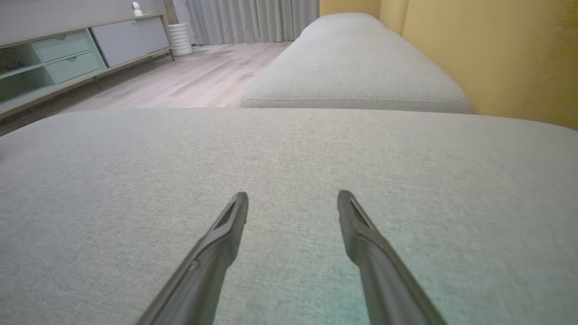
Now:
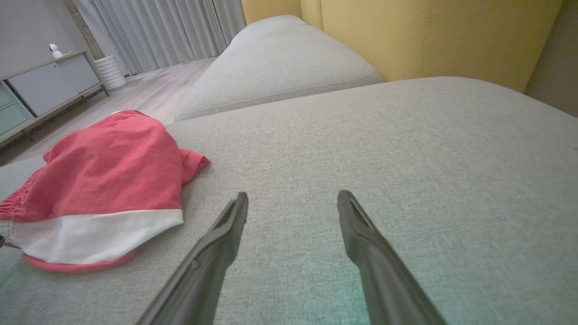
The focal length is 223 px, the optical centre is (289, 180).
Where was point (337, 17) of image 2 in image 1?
[426, 26]
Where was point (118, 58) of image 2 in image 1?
[189, 26]
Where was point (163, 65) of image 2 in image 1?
[229, 41]
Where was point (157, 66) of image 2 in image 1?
[223, 41]
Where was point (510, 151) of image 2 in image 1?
out of view
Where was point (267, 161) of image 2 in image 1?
[359, 186]
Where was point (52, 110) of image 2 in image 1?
[122, 64]
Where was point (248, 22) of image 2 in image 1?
[321, 14]
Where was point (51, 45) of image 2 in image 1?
[134, 3]
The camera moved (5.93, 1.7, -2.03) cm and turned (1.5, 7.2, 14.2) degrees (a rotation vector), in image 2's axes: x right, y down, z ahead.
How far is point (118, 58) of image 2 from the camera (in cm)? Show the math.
Match in image 1: (189, 26)
Lens distortion: too large to triangulate
Estimated depth ≈ 313.9 cm
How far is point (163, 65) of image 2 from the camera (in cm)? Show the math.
Match in image 1: (229, 41)
Lens distortion: small
Corrected for the turn = (229, 41) rotated by (-1.5, -7.2, -14.2) degrees = (166, 65)
Parallax in x = 166 - 163 = 3 px, too small to triangulate
Estimated depth ≈ 332.5 cm
